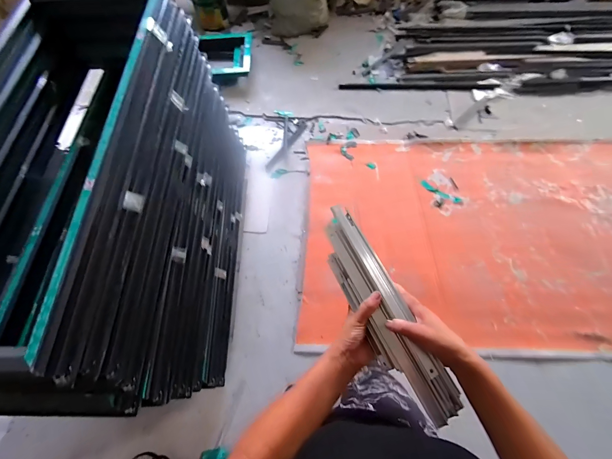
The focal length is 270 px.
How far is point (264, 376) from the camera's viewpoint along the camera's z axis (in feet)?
4.520

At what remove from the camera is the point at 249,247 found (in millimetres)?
1626

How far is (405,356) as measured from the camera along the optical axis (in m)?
0.441

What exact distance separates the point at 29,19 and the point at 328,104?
1776 mm

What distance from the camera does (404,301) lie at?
1.579 feet

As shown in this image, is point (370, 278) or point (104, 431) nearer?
point (370, 278)

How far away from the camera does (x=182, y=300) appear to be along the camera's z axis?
1.004 metres

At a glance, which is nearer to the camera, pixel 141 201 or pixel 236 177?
pixel 141 201

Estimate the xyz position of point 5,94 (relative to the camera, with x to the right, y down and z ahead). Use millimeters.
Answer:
(-996, -447, 911)

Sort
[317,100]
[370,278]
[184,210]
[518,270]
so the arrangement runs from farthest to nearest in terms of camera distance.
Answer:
1. [317,100]
2. [518,270]
3. [184,210]
4. [370,278]

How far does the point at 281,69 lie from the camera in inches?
92.92

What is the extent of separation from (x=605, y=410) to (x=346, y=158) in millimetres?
1842

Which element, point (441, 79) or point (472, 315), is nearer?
point (472, 315)

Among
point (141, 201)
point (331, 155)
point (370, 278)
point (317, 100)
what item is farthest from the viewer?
point (317, 100)

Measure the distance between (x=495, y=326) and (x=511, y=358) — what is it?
0.153 metres

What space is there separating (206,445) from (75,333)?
1021 millimetres

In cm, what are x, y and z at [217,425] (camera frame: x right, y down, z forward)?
(-41.1, 90.7, 127.3)

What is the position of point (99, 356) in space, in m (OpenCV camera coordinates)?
(-0.470, 0.291, 0.627)

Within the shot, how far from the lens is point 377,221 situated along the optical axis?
170.1 centimetres

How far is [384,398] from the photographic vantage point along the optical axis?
0.567 m

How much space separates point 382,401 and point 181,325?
2.437ft

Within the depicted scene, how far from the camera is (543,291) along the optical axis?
4.770 feet

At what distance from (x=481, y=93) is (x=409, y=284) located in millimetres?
1839
